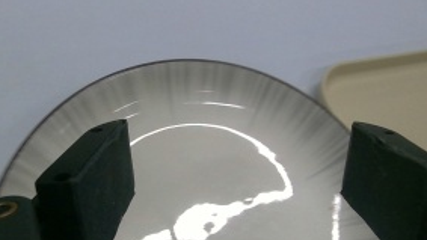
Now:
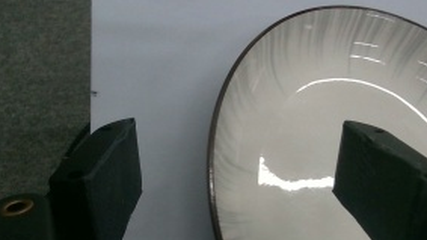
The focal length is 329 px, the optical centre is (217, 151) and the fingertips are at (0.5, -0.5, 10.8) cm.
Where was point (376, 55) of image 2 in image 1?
[196, 97]
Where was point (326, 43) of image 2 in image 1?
[141, 97]
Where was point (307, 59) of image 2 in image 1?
[124, 116]
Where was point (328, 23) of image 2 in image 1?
[133, 82]
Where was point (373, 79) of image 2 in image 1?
[200, 119]
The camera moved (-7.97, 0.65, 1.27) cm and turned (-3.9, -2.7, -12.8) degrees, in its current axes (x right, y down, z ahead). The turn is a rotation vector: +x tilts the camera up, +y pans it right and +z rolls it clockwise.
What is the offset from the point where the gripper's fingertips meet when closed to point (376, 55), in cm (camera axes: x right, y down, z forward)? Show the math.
In image 1: (196, 97)
Lens distortion: small
Without the rotation = (196, 97) rotated by (3.9, 2.7, 12.8) degrees = (226, 72)
Disparity in x = 226 - 376 = -150 px
Pixels from centre = 226 - 217 = 9 px
Depth = (focal length × move right - pixels from centre × move ahead) / disparity = (329 × (-7.97) - 9 × 1.27) / (-150) = (-2622.13 - 11.43) / (-150) = -2633.56 / (-150) = 17.6 cm
Right of the camera = (x - centre x) × depth / focal length = (376 - 217) × 17.6 / 329 = 8.5 cm
Down from the camera = (y - centre y) × depth / focal length = (55 - 151) × 17.6 / 329 = -5.1 cm
Offset = (right, down, depth) - fingertips = (8.5, -5.1, 17.6) - (0.5, -0.5, 10.8) = (8.0, -4.6, 6.8) cm
Between the fingers? no
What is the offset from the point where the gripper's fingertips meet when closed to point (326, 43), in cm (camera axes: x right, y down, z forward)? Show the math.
In image 1: (141, 97)
Lens distortion: small
Without the rotation = (141, 97) rotated by (3.9, 2.7, 12.8) degrees = (172, 60)
Disparity in x = 172 - 326 = -154 px
Pixels from centre = 172 - 217 = -45 px
Depth = (focal length × move right - pixels from centre × move ahead) / disparity = (329 × (-7.97) - (-45) × 1.27) / (-154) = (-2622.13 - (-57.15)) / (-154) = -2564.98 / (-154) = 16.7 cm
Right of the camera = (x - centre x) × depth / focal length = (326 - 217) × 16.7 / 329 = 5.5 cm
Down from the camera = (y - centre y) × depth / focal length = (43 - 151) × 16.7 / 329 = -5.5 cm
Offset = (right, down, depth) - fingertips = (5.5, -5.5, 16.7) - (0.5, -0.5, 10.8) = (5.0, -5.0, 5.9) cm
Between the fingers? no
